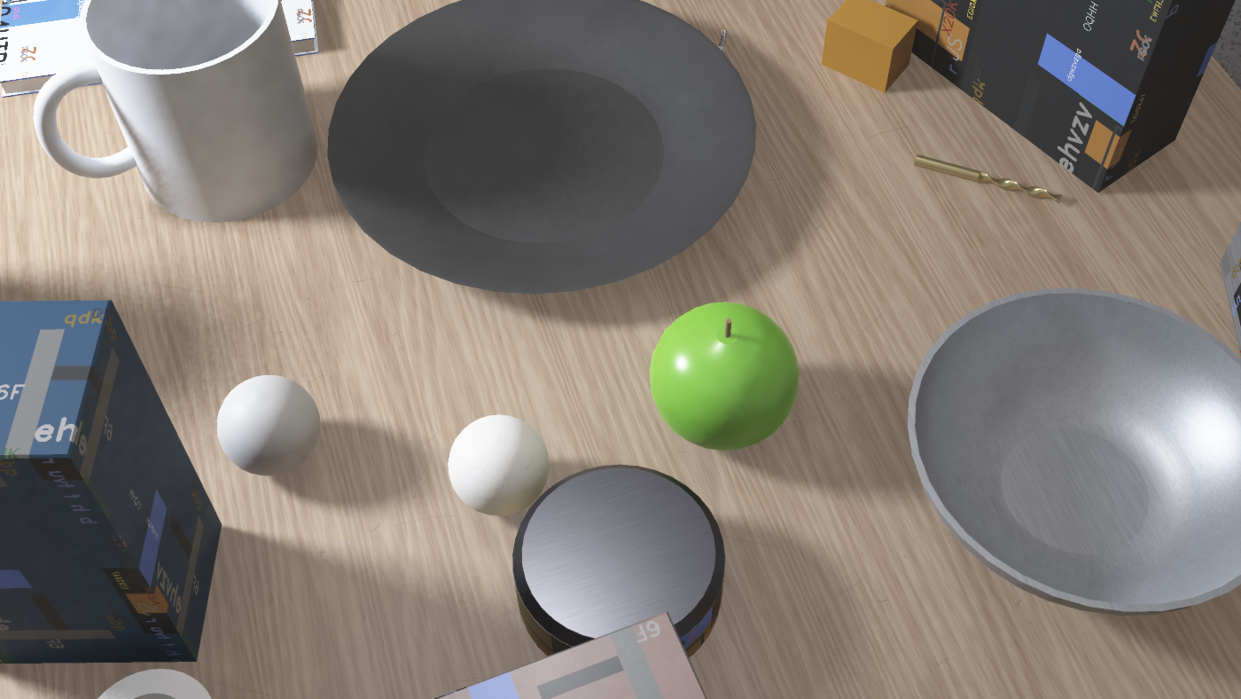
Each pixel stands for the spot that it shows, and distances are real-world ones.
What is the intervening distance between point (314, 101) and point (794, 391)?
1.067 feet

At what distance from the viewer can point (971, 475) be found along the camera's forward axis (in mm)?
610

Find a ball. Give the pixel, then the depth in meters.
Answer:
[269, 425], 0.591 meters

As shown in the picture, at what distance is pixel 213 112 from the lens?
65.3 cm

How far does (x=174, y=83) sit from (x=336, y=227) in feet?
0.36

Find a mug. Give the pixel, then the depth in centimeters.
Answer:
(196,116), 65.2 centimeters

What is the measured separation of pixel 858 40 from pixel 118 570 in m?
0.46

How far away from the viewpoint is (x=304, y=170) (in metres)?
0.72

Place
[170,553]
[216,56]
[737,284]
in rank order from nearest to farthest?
1. [170,553]
2. [737,284]
3. [216,56]

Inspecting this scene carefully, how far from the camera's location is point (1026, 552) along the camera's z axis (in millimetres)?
590

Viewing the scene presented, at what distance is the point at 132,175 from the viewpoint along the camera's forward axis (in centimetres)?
73.1

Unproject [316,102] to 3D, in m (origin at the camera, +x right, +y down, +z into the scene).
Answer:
(-0.164, -0.133, 0.761)

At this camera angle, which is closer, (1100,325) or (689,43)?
(1100,325)

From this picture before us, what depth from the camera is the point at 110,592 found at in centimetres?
51.9

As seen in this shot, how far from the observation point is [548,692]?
47.9cm

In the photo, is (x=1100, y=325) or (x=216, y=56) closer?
(x=1100, y=325)

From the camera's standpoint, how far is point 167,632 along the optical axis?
54.8 cm

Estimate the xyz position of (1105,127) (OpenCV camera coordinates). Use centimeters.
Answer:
(23.6, -10.8, 68.6)

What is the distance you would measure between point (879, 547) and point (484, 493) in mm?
169
